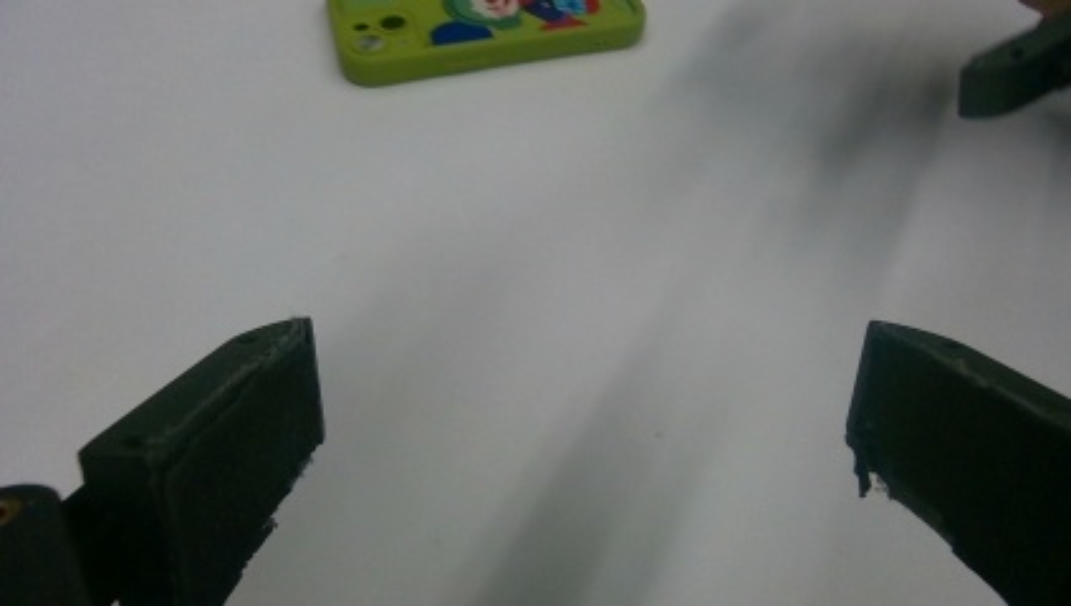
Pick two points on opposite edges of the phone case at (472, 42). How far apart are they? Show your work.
Actual span ≈ 14.3 cm
Opposite edges: (334, 42), (635, 42)
Span in the image = 635 - 334 = 301 px
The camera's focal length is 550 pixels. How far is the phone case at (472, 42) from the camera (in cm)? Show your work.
Distance from the camera = focal length × actual span / span in the image = 550 × 14.3 / 301 = 26.1 cm
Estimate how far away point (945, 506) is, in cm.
7.4
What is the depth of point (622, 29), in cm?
26.6
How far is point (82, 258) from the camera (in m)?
0.194
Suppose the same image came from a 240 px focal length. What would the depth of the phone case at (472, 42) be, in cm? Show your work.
Distance from the camera = focal length × actual span / span in the image = 240 × 14.3 / 301 = 11.4 cm
